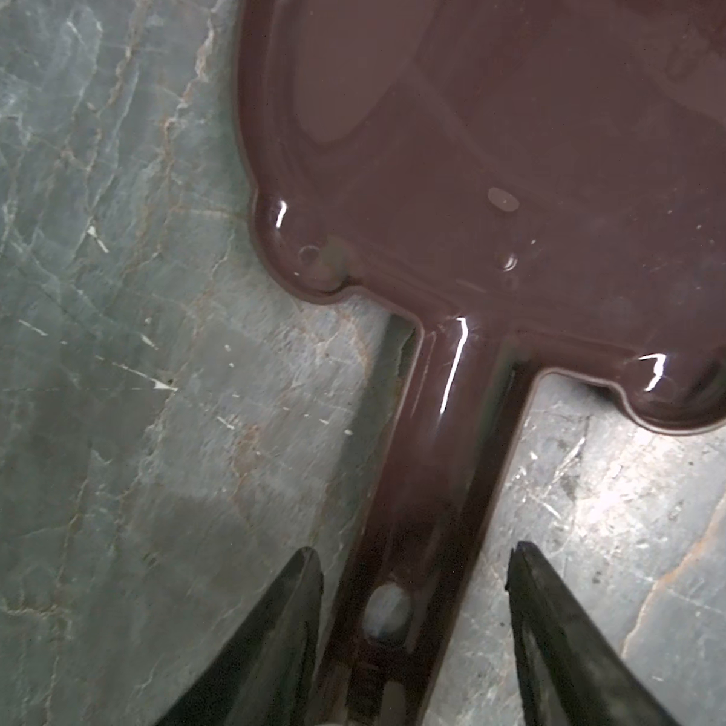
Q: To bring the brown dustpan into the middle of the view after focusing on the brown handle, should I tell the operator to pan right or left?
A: right
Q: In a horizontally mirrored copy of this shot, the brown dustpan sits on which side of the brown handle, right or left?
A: left
